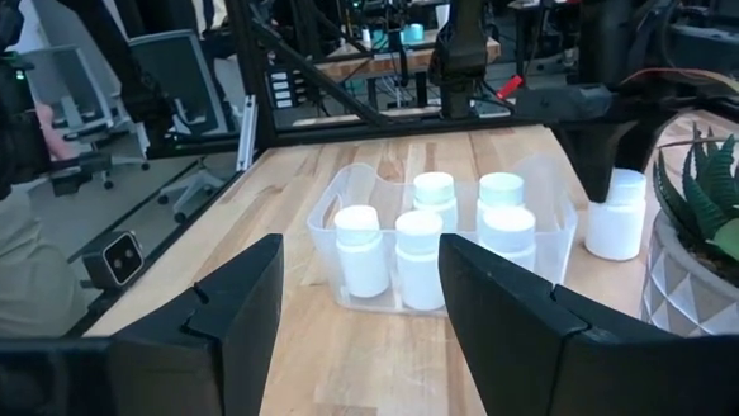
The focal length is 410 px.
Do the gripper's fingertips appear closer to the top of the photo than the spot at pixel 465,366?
Yes.
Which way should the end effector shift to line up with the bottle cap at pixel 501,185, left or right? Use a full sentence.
The side of the gripper that the bottle cap at pixel 501,185 is on is the right.
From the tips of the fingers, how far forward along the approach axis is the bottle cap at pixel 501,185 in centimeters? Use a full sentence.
Projected onto the approach axis, the distance from the fingertips to the bottle cap at pixel 501,185 comes to 17.8 cm.
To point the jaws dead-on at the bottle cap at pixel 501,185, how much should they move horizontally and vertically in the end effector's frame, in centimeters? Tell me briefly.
Move the gripper 10.8 cm right and 4.5 cm down.
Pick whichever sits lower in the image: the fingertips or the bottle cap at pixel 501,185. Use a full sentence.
The fingertips are lower in the image.
